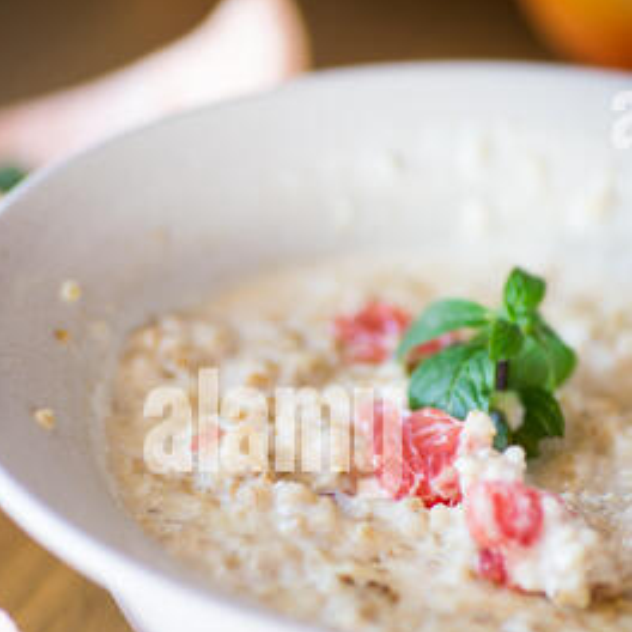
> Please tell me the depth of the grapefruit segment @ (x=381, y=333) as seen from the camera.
about 45.1 cm
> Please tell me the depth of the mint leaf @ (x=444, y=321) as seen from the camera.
about 42.0 cm
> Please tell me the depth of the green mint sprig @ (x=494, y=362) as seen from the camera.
about 40.8 cm
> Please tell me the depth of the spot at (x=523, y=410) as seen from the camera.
about 40.9 cm
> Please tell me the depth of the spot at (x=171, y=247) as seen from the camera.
about 46.6 cm
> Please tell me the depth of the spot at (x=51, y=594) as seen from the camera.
about 42.5 cm
